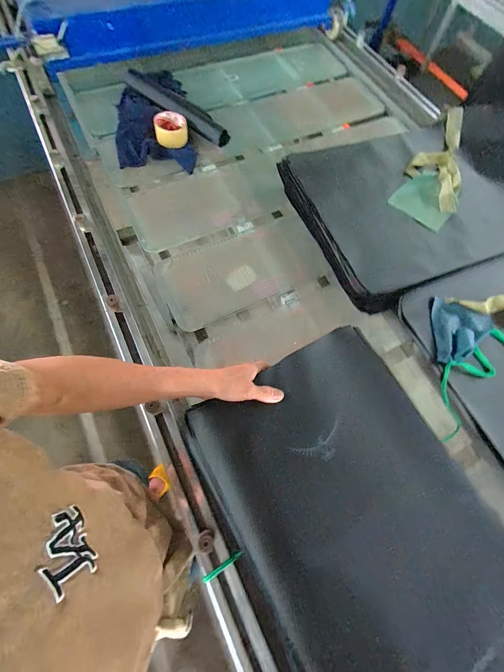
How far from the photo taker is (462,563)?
0.396m

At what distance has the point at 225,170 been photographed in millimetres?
765

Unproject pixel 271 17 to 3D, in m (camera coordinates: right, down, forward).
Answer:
(0.059, -0.969, 0.894)

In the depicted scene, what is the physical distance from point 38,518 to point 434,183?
0.905 meters

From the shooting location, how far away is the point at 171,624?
44.6 centimetres

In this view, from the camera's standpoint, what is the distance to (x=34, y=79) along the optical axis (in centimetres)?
84.7

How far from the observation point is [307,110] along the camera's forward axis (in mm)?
943

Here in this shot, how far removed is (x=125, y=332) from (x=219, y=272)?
235 millimetres

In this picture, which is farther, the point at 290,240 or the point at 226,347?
the point at 290,240

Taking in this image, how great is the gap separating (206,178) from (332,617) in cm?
89.4

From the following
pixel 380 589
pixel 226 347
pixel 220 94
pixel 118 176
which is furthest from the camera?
pixel 220 94

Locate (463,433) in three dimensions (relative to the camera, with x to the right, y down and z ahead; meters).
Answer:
(0.401, 0.185, 0.559)

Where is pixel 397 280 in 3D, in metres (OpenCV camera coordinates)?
(0.296, -0.114, 0.600)

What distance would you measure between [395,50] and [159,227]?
1742mm

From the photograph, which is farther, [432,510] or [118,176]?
[118,176]

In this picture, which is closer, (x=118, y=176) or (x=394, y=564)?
(x=394, y=564)

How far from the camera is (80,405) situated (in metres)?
0.373

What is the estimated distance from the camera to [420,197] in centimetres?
69.0

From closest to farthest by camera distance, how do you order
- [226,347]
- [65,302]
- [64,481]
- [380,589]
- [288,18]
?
[64,481], [380,589], [226,347], [288,18], [65,302]

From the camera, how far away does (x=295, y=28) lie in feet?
2.968

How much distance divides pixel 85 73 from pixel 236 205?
1.904 feet

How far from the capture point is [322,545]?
0.444 meters

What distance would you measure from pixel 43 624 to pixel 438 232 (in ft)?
2.763
